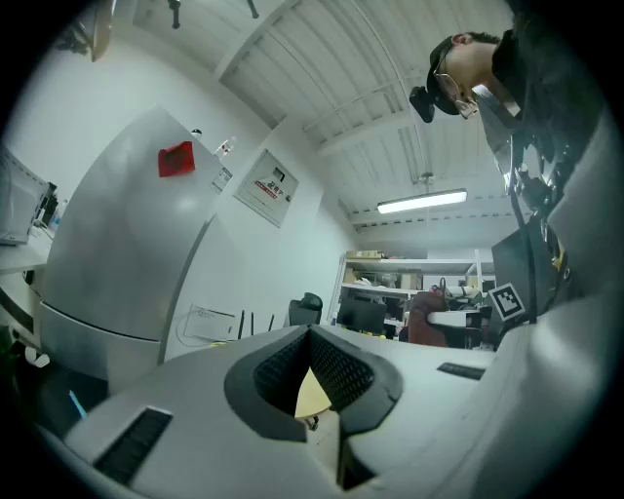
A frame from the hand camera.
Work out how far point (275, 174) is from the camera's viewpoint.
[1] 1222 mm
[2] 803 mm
[1]
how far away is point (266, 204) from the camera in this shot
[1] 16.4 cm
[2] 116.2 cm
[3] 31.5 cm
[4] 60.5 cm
[2]
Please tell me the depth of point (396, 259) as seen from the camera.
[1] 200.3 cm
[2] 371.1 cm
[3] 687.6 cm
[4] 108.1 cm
[1]
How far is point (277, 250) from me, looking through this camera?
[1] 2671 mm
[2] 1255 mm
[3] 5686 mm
[2]
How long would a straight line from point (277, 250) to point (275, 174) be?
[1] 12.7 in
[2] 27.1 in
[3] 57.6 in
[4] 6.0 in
[2]
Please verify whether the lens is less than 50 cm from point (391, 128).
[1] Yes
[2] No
[2]
